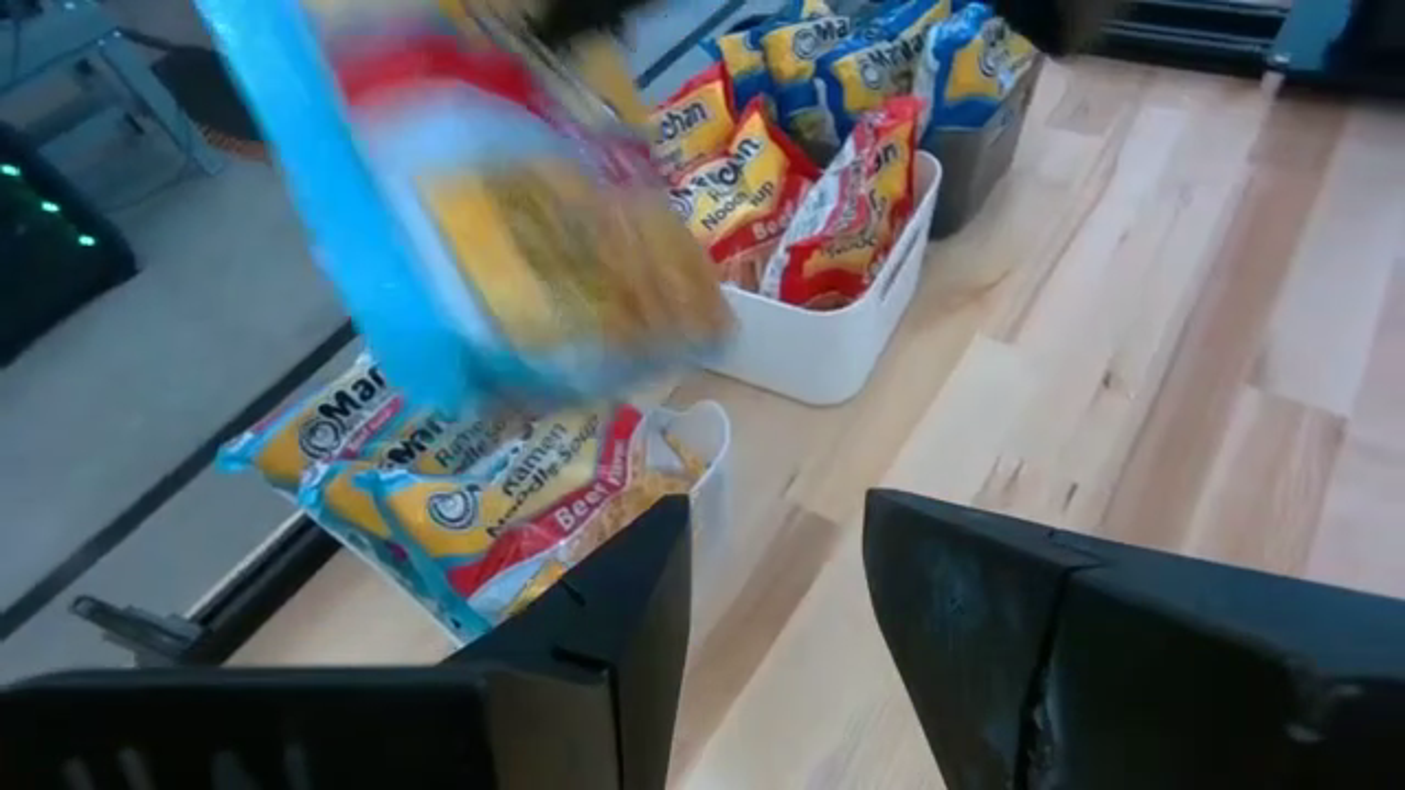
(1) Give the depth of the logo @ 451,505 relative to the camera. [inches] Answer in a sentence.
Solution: The estimated depth of the logo @ 451,505 from the camera is 11.1 in.
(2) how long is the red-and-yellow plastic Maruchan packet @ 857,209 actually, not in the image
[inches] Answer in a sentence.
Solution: Lengthwise, the red-and-yellow plastic Maruchan packet @ 857,209 comes in at around 5.0 in.
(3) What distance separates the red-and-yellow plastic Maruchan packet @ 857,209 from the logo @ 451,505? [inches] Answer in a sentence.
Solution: The logo @ 451,505 lies at a distance from the red-and-yellow plastic Maruchan packet @ 857,209 of about 9.3 in.
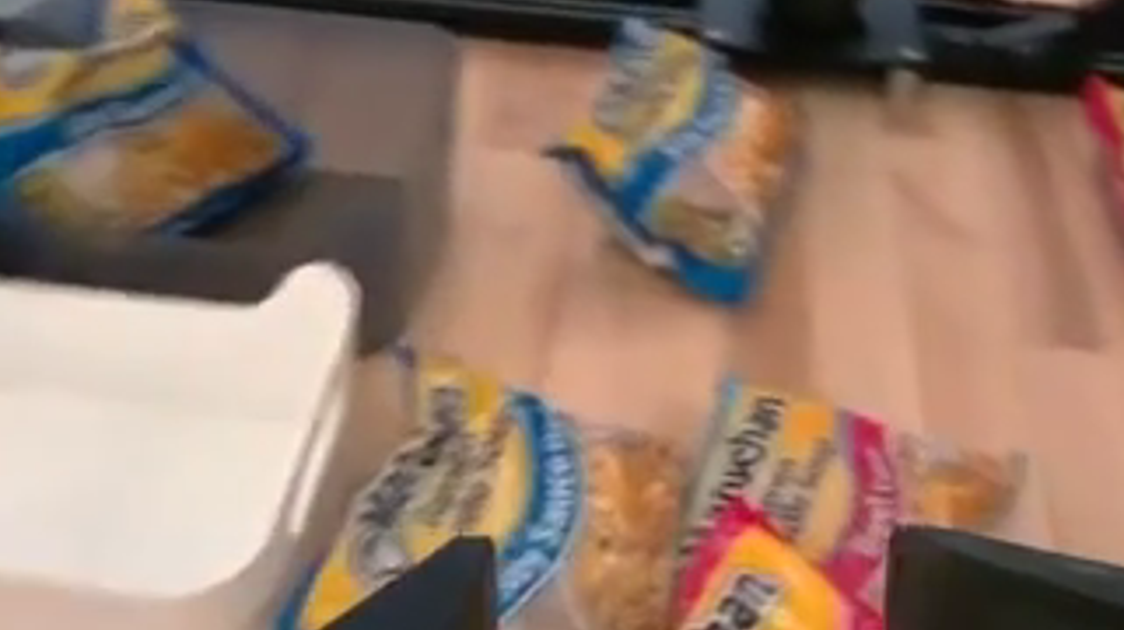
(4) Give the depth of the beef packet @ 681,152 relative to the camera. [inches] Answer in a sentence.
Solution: The estimated depth of the beef packet @ 681,152 from the camera is 20.2 in.
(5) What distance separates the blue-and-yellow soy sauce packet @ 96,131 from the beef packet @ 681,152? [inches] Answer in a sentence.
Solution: The beef packet @ 681,152 lies at a distance from the blue-and-yellow soy sauce packet @ 96,131 of about 9.9 in.
